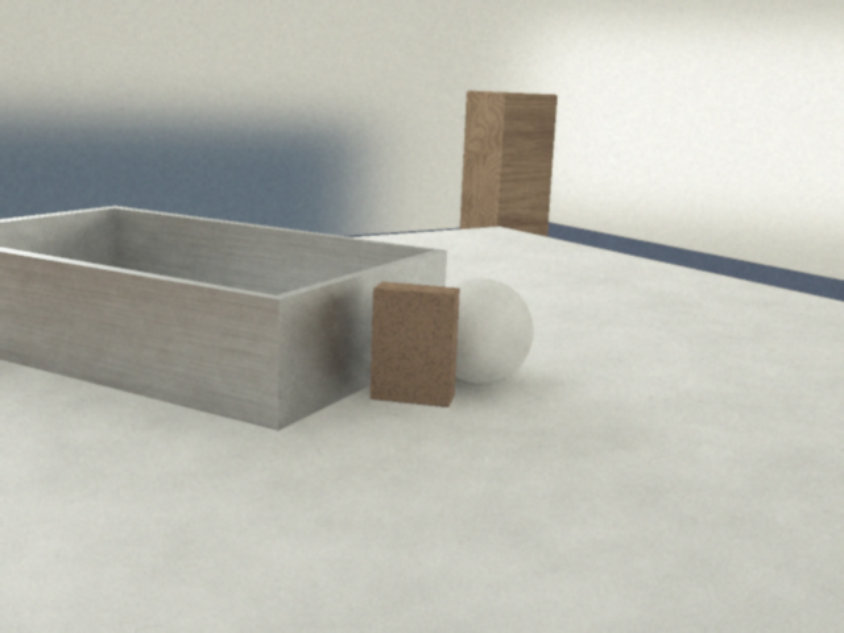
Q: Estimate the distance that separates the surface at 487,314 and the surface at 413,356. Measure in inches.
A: 2.1
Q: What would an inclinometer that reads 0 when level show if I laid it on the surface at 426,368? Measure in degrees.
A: 90
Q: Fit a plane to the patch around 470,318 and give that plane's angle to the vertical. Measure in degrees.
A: 26
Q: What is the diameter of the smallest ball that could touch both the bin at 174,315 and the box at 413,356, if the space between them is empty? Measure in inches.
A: 0.3
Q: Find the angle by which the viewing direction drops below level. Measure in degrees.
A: 14
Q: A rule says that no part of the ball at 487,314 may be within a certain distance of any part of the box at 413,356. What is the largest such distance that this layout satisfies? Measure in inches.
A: 0.2
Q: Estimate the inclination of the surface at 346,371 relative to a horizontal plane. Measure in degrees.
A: 90
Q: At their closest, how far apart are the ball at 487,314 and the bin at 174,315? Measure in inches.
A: 0.7
